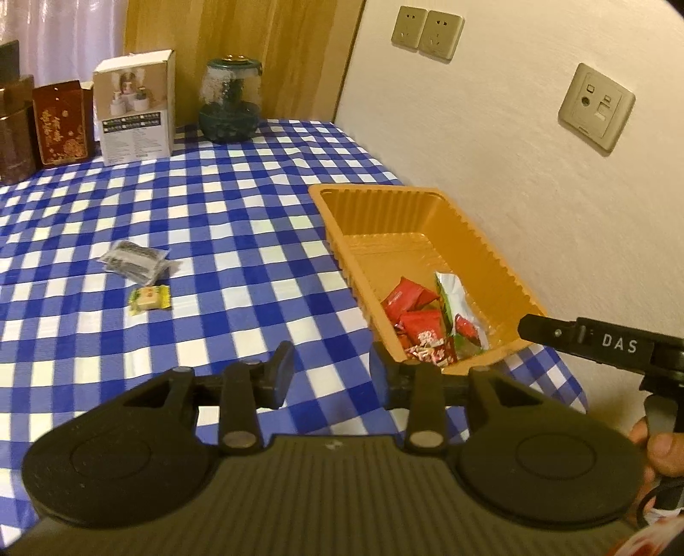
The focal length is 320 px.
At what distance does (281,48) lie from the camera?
0.576 metres

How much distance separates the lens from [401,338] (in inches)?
11.92

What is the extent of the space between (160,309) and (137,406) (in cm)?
25.5

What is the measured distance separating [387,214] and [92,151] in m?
0.571

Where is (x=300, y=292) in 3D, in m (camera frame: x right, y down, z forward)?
(-0.035, 0.025, 0.350)

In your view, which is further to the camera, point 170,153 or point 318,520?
point 170,153

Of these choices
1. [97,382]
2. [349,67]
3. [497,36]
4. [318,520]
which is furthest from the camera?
[349,67]

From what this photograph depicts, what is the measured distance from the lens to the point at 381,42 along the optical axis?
55.3cm

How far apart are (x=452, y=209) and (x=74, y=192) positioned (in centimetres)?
60.4

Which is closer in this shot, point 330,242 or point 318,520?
point 318,520

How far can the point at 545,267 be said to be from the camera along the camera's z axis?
1.198 ft

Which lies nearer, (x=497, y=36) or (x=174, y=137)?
(x=497, y=36)

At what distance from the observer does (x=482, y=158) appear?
0.428 m

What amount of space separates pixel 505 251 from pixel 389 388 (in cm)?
41.2

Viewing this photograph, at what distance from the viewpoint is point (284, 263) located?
1.235 feet

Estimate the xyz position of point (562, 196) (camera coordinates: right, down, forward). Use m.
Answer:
(0.296, -0.094, 0.324)

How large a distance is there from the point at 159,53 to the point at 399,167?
1.674 ft

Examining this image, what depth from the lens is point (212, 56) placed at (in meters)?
0.521

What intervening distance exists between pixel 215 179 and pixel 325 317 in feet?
0.997

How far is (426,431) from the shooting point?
6.3 cm

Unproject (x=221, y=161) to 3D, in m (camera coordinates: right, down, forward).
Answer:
(-0.199, -0.195, 0.524)

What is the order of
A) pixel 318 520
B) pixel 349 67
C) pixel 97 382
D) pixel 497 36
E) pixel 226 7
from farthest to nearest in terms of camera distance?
pixel 349 67
pixel 226 7
pixel 497 36
pixel 97 382
pixel 318 520

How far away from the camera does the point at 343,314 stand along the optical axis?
1.110ft
